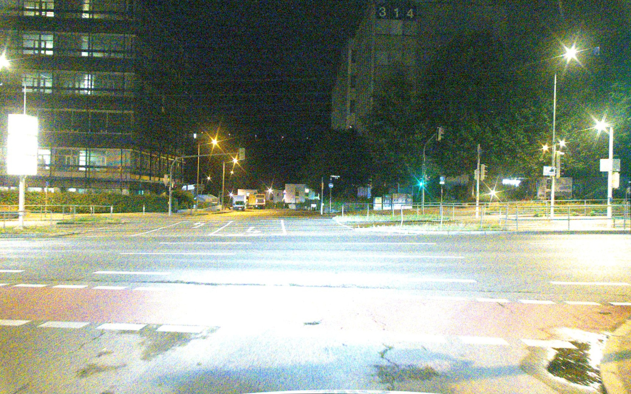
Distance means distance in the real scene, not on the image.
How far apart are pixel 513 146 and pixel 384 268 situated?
39729 millimetres

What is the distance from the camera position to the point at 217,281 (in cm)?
969

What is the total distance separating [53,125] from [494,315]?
2238 inches

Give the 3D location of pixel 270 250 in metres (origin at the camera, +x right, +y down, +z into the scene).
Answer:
(-1.39, 1.52, 14.88)

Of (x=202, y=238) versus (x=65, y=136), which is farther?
(x=65, y=136)

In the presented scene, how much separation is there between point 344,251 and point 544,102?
37777 mm

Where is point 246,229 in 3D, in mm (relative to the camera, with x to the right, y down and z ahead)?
(-3477, 1585, 24866)

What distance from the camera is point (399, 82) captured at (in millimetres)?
49733

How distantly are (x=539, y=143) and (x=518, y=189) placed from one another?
621 inches

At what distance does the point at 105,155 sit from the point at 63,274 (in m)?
49.4

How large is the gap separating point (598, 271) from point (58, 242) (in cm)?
1648

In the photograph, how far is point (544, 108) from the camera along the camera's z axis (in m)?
46.0

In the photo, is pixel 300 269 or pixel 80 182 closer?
pixel 300 269

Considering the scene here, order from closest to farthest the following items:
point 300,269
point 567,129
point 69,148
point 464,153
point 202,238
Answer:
1. point 300,269
2. point 202,238
3. point 567,129
4. point 464,153
5. point 69,148

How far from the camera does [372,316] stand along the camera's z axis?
7061 mm

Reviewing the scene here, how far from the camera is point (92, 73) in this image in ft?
182

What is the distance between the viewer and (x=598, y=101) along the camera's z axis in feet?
158

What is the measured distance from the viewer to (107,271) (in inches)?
430

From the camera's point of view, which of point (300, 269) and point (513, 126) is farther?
point (513, 126)

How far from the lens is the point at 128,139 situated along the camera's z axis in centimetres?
5584

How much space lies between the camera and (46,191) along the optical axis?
165 feet

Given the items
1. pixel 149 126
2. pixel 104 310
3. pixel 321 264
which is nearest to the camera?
pixel 104 310

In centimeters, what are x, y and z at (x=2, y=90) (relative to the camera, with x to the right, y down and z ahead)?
(-3318, -1028, 5539)
